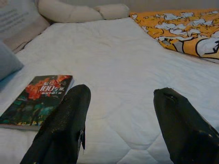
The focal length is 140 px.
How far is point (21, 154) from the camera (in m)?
0.289
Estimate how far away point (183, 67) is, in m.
0.513
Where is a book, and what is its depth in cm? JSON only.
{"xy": [38, 97], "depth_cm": 40.3}
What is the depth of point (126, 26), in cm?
96.1
